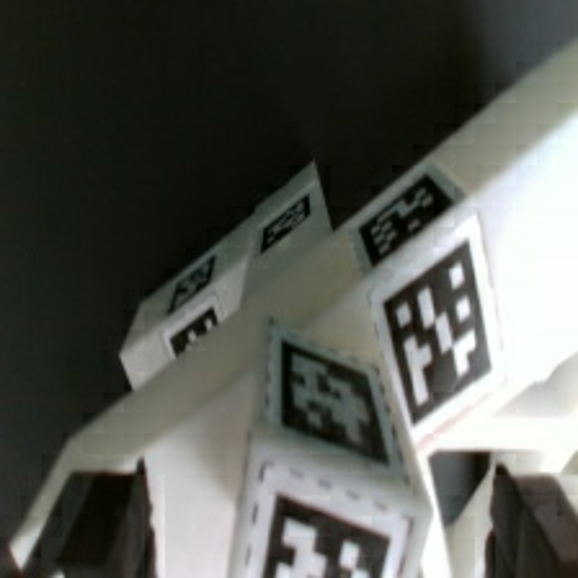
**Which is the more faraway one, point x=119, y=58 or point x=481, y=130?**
Point x=119, y=58, it's more distant.

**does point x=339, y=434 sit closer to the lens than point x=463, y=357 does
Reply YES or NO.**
YES

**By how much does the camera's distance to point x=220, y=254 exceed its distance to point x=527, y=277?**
By about 90 millimeters.

